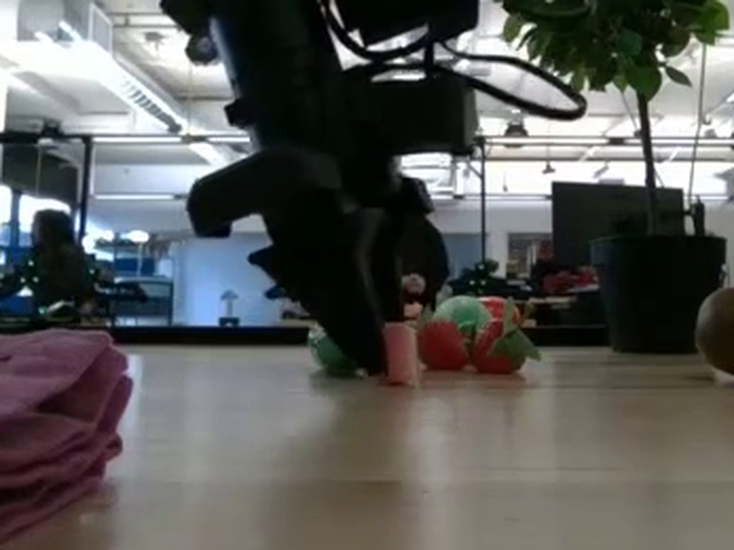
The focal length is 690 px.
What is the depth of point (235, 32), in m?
0.332
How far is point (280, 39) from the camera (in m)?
0.327
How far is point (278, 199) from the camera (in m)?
0.253
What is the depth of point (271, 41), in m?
0.326
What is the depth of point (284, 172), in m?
0.252
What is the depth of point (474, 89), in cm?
33.5
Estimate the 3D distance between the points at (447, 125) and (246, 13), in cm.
11.3
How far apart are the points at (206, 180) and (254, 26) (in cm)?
10.4
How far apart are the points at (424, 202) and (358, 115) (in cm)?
9.4
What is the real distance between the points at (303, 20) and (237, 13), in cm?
3.1
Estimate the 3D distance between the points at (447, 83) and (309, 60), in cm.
6.9
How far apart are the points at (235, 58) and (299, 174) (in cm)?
11.5
